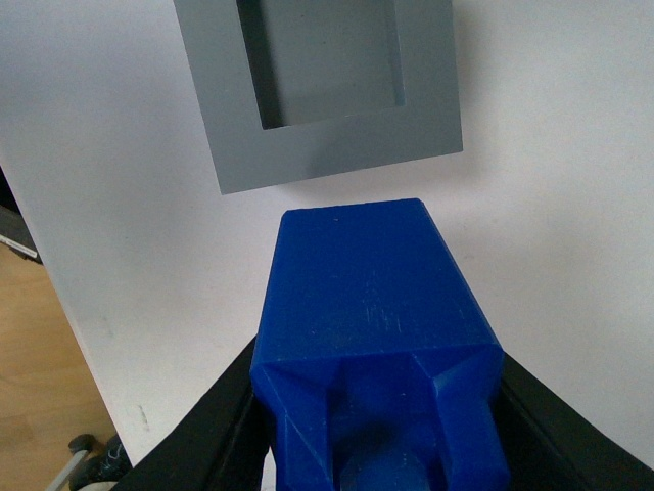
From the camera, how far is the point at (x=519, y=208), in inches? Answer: ~9.8 in
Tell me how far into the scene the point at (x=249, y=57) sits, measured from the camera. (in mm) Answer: ~140 mm
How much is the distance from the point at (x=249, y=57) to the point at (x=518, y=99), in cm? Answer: ~16.5 cm
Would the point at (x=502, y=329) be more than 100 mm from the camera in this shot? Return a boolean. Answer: True
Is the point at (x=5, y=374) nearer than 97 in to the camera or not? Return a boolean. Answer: True
